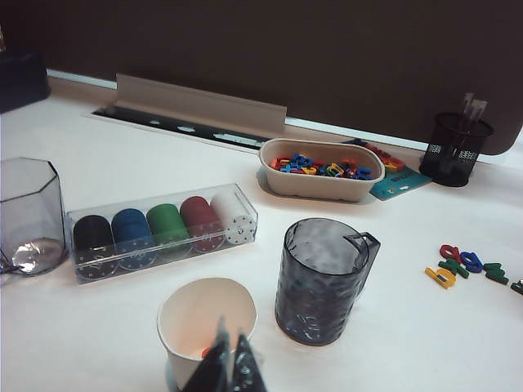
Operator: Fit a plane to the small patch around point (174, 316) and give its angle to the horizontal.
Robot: 80°
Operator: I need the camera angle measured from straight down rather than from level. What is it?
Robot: 56°
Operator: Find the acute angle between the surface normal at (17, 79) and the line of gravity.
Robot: 89°
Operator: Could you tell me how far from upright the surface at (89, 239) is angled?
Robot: 88°
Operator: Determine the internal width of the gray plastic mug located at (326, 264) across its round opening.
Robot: 74 mm
